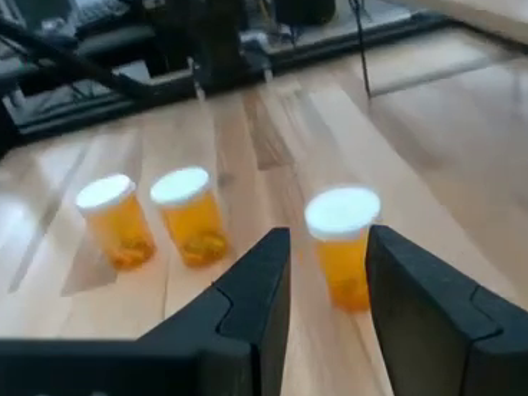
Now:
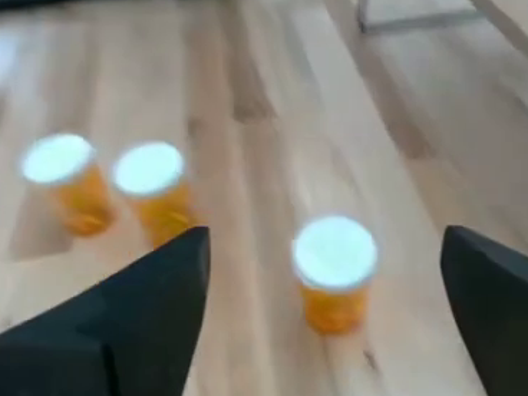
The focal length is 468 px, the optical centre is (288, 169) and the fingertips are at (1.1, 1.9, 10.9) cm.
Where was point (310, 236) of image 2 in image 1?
[320, 203]
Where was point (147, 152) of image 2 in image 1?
[181, 174]
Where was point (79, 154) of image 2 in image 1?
[124, 186]
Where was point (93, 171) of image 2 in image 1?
[136, 205]
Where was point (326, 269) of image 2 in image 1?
[334, 222]
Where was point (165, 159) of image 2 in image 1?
[198, 176]
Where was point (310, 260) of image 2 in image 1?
[320, 219]
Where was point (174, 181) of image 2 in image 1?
[207, 193]
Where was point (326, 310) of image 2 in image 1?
[350, 289]
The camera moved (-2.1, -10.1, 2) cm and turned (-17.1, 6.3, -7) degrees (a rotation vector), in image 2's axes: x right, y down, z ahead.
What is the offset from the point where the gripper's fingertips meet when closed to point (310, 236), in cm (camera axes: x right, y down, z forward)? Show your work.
Match in image 1: (320, 203)
Lens distortion: small
With the camera's turn undone = (320, 203) rotated by (17.1, -6.3, 7) degrees = (273, 62)
Shift in y = 62 - 236 = -174 px
Pixels from centre = 62 - 169 = -107 px
Depth = (focal length × move down - pixels from centre × move ahead) / shift = (468 × (-10.1) - (-107) × 2) / (-174) = (-4726.8 - (-214)) / (-174) = -4512.8 / (-174) = 25.9 cm
Right of the camera = (x - centre x) × depth / focal length = (310 - 288) × 25.9 / 468 = 1.2 cm
Down from the camera = (y - centre y) × depth / focal length = (236 - 169) × 25.9 / 468 = 3.7 cm
From the fingertips = (right, down, depth) - fingertips = (1.2, 3.7, 25.9) - (1.1, 1.9, 10.9) = (0.1, 1.8, 15.0) cm
Would the fingertips close on that exact spot? no
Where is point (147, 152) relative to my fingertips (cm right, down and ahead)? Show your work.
Match in image 1: (181, 174)
Lens distortion: small
With the camera's turn undone = (181, 174) rotated by (17.1, -6.3, 7) degrees = (128, 11)
Shift in y = 11 - 152 = -141 px
Pixels from centre = 11 - 169 = -158 px
Depth = (focal length × move down - pixels from centre × move ahead) / shift = (468 × (-10.1) - (-158) × 2) / (-141) = (-4726.8 - (-316)) / (-141) = -4410.8 / (-141) = 31.3 cm
Right of the camera = (x - centre x) × depth / focal length = (147 - 288) × 31.3 / 468 = -9.4 cm
Down from the camera = (y - centre y) × depth / focal length = (152 - 169) × 31.3 / 468 = -1.1 cm
From the fingertips = (right, down, depth) - fingertips = (-9.4, -1.1, 31.3) - (1.1, 1.9, 10.9) = (-10.5, -3.0, 20.4) cm
Would the fingertips close on that exact spot? no
